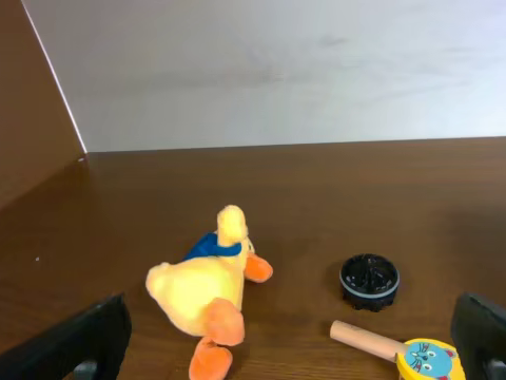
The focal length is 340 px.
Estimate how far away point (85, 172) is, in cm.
63.0
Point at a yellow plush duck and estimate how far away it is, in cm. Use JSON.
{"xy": [208, 290], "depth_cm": 26.8}
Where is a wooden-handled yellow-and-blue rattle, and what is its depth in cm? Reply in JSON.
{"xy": [403, 352], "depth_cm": 24.5}
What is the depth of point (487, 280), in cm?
31.5
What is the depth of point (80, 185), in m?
0.583
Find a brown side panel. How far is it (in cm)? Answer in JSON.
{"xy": [2, 116], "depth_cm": 54.6}
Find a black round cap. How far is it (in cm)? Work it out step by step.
Location: (369, 280)
Endpoints: (341, 282), (399, 282)
Span in pixels = 399 - 341 = 58 px
Physical span ≈ 5.0 cm
Depth = focal length · physical span / span in pixels = 340 · 5.0 / 58 = 29.3 cm
